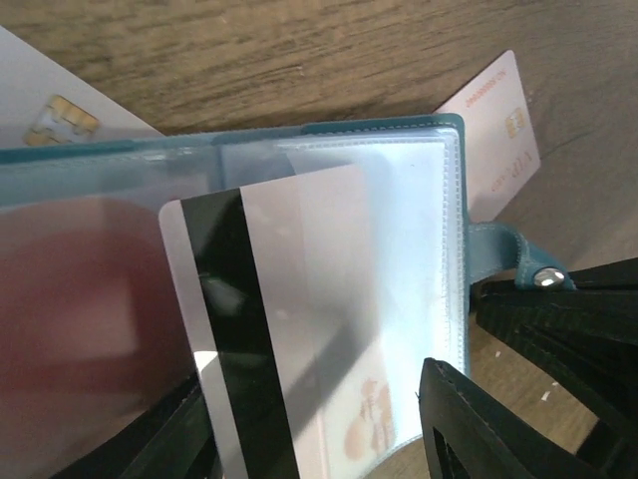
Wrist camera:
Please verify whether the lens is less than 1.9 inches from point (158, 122).
Answer: No.
what depth is point (449, 149) at
I need it in inches. Just the number.
Answer: 4.6
Point (449, 149) is how far from point (302, 355) in inches? Just the number.
Answer: 2.9
Where along the depth axis is point (431, 201), counting from the camera in inches? Just the number.
Answer: 4.6
Quick sanity check: point (538, 357) more than 2 inches out from the camera?
Answer: Yes.
Find the distance between point (302, 355) and the camera. I need it in inches. Just the number.
Answer: 3.7
Work out how far point (211, 445) is from the camera's viewpoint. I need it in inches. Just the number.
Answer: 3.3
Distance from point (538, 357) to point (200, 114) in inches? Just the number.
Answer: 5.6
